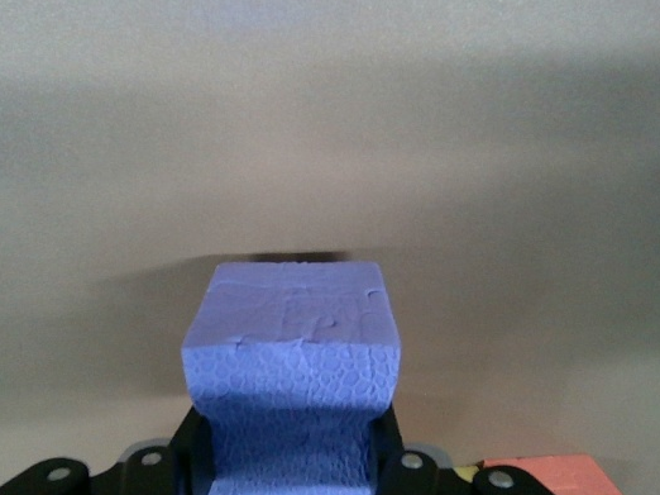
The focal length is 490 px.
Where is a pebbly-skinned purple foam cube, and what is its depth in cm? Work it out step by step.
Pixel: (291, 350)
Endpoints: (189, 390), (394, 388)
Size in the image = √((394 − 189)² + (390 − 388)²) = 205 px
Actual size ≈ 5.5 cm
Depth = focal length × actual size / size in the image = 490 × 5.5 / 205 = 13.1 cm
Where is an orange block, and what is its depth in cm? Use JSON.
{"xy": [575, 477], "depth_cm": 25.7}
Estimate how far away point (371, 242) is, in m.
0.202
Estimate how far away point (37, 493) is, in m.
0.101
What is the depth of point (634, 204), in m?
0.207
